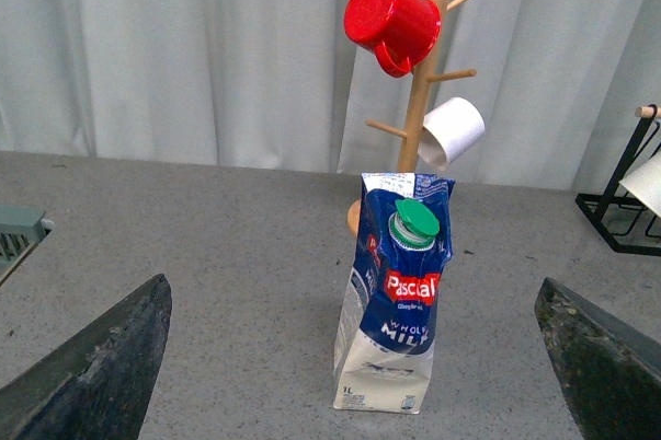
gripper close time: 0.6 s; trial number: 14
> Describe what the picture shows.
A blue and white carton of Pascual whole milk stands on a grey surface in front of a wooden stand holding mugs, with a pale curtain behind and dark gripper fingers on both sides.
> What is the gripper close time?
0.6 s
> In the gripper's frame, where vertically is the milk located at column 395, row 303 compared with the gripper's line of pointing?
12.2 centimeters down.
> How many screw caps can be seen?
There is one screw cap.
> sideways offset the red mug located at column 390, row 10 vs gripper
6.3 centimeters right.
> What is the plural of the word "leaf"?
The plural of "leaf" is "leaves".
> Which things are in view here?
There is a milk carton, a wooden mug stand with a red mug and a white mug, part of a black rack, a grey-green item at the left edge, a pale curtain and two dark gripper fingers.
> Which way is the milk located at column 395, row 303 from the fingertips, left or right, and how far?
4.4 centimeters right.
